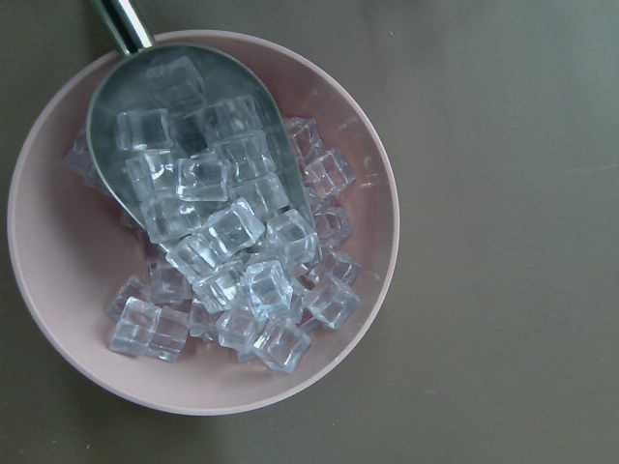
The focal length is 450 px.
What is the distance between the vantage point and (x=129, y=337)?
0.840ft

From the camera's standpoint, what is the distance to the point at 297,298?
0.263m

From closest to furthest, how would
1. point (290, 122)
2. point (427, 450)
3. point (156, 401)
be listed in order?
point (156, 401) < point (290, 122) < point (427, 450)

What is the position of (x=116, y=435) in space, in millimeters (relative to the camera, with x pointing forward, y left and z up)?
(324, 141, -149)

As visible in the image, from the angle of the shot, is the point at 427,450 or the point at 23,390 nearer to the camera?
the point at 23,390

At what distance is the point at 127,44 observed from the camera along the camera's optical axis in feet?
0.680

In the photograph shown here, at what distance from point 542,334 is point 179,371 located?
0.278 metres

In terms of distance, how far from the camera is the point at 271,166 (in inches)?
9.74

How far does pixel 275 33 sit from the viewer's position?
0.332 meters

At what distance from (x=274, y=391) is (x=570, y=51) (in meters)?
0.342

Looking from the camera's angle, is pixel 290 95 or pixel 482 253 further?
pixel 482 253

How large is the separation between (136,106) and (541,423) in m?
0.373

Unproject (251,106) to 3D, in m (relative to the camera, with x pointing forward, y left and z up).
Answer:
(0.239, 0.031, 0.066)

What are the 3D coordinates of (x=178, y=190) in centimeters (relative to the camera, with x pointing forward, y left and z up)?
(24.2, 7.1, 2.1)

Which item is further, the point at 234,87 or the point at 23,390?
the point at 23,390

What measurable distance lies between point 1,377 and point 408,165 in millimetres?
333

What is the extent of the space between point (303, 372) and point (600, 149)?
29.9 cm

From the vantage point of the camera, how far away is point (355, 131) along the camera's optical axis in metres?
0.254

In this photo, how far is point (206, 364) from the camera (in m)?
0.279

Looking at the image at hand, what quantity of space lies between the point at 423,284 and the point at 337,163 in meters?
0.126

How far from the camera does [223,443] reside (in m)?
0.332

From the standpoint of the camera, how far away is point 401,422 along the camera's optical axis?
0.345m

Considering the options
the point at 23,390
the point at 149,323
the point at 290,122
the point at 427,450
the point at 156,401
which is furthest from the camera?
the point at 427,450
